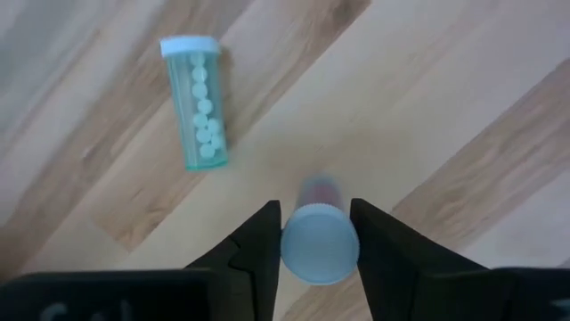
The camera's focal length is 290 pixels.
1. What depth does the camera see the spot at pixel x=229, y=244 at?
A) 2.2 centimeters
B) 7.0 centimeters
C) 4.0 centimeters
B
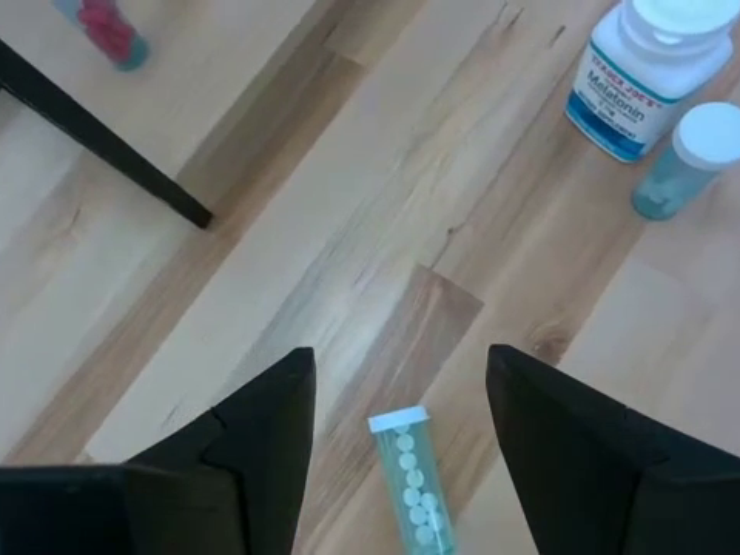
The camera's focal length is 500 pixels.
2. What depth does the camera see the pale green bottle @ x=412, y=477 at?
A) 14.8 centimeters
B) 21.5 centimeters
B
